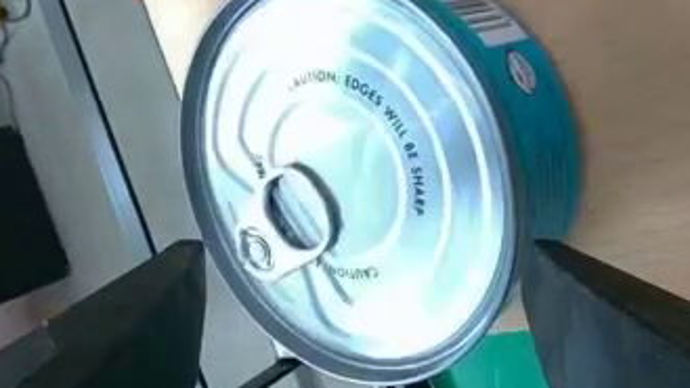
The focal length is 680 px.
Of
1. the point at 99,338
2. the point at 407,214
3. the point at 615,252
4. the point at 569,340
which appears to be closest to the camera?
the point at 99,338

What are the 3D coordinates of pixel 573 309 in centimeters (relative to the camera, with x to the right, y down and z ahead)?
(3.0, 1.5, 9.2)

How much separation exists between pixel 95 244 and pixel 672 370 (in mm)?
2381

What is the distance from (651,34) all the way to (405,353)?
7.0 centimetres

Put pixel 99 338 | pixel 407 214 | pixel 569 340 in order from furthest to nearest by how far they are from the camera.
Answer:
pixel 407 214, pixel 569 340, pixel 99 338

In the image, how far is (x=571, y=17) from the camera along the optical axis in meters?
0.128

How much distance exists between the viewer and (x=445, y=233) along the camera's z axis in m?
0.112

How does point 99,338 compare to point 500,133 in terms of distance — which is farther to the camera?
point 500,133

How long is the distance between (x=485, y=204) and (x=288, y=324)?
0.155ft

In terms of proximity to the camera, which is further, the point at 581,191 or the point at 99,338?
the point at 581,191

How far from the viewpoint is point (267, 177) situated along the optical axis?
0.411 ft

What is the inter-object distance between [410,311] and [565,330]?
2.9cm

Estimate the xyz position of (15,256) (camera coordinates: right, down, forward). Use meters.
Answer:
(-1.127, 0.215, 2.270)

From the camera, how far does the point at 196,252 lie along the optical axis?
100 millimetres

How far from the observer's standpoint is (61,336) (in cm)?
7.1

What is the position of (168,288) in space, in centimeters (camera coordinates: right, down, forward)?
(-2.2, 1.2, 8.5)

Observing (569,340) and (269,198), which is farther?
(269,198)

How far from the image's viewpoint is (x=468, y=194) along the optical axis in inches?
4.28

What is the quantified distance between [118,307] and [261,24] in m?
0.062

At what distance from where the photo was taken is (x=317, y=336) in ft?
0.424

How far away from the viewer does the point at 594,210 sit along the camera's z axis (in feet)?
0.447

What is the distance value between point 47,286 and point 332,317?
265.3 centimetres

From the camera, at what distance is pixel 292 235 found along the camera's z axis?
127 mm
